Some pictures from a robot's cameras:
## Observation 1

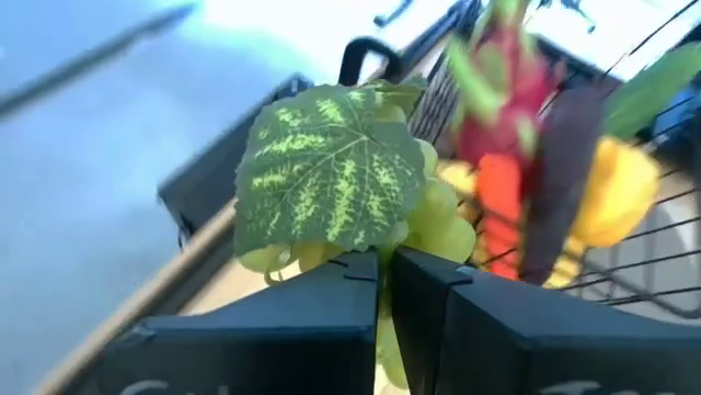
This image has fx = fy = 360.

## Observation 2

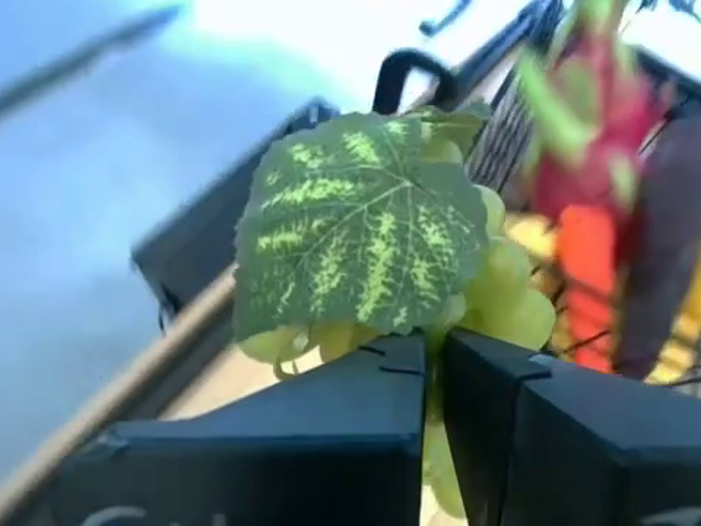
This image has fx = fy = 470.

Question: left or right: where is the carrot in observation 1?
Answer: right

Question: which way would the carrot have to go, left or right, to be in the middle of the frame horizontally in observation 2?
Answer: left

